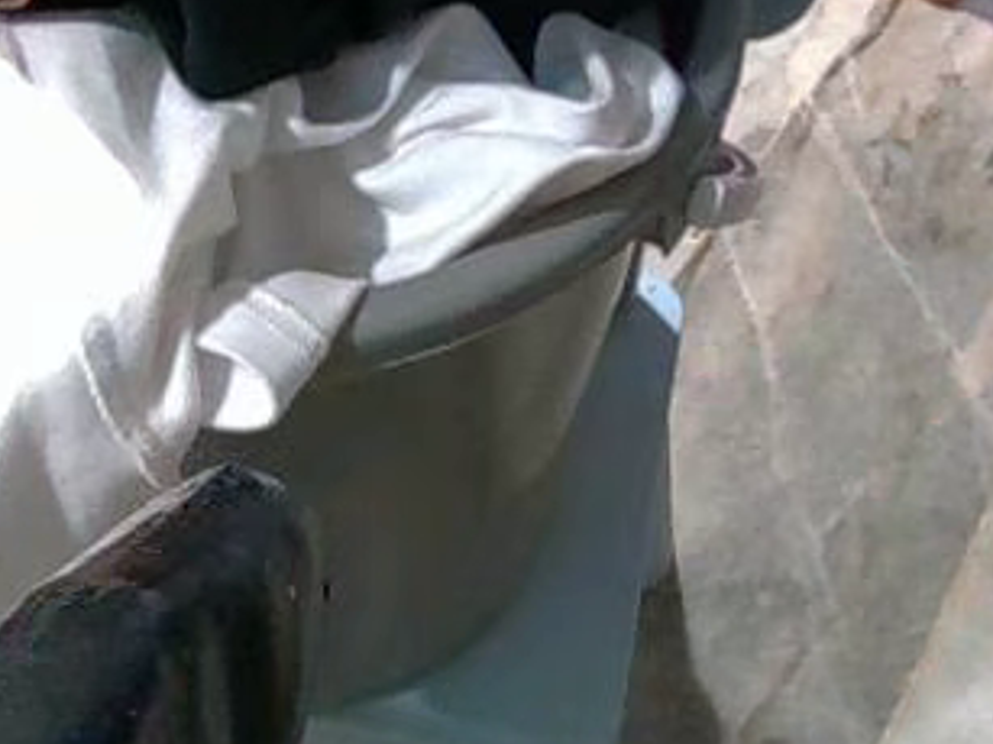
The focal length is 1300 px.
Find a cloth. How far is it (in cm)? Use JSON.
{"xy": [53, 263], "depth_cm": 24.6}
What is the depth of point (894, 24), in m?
1.165
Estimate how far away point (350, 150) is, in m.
0.293
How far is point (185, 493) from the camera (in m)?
0.094
